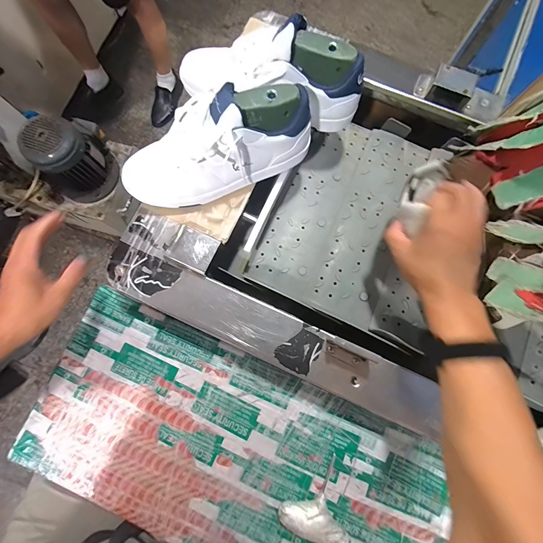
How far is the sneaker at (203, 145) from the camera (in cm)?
42.1
